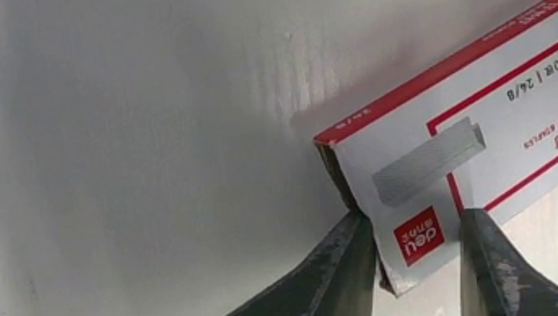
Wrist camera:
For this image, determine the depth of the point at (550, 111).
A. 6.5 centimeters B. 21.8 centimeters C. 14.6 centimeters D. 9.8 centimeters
C. 14.6 centimeters
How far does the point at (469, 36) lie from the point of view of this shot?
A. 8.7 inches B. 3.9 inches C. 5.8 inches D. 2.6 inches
C. 5.8 inches
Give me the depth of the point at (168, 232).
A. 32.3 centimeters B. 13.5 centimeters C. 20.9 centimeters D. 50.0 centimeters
B. 13.5 centimeters
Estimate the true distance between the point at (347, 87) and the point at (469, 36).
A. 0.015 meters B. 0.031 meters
B. 0.031 meters
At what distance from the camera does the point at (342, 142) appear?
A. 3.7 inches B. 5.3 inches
B. 5.3 inches
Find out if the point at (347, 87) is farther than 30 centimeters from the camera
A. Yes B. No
B. No
